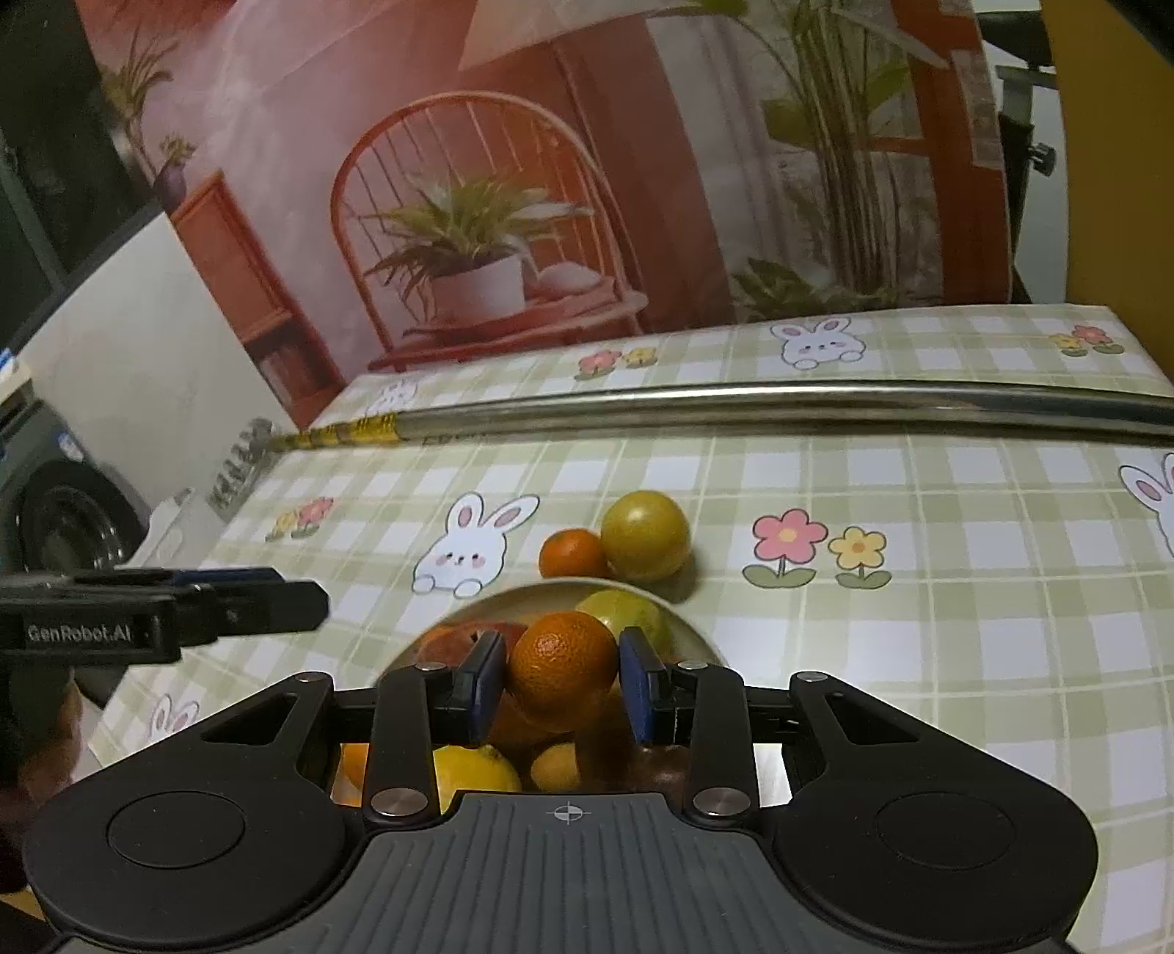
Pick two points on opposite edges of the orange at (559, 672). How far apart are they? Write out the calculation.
True size ~ 3.3 cm
Opposite edges: (533, 723), (589, 615)
Size in pixels = sqrt((589 - 533)**2 + (723 - 615)**2) = 122 px
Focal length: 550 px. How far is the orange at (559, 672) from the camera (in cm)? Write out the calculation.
Depth = focal length * true size / size in pixels = 550 * 3.3 / 122 = 14.9 cm
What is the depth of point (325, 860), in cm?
4.3
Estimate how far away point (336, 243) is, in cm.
70.1
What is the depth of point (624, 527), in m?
0.28
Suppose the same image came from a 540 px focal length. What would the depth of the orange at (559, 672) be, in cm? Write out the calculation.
Depth = focal length * true size / size in pixels = 540 * 3.3 / 122 = 14.6 cm
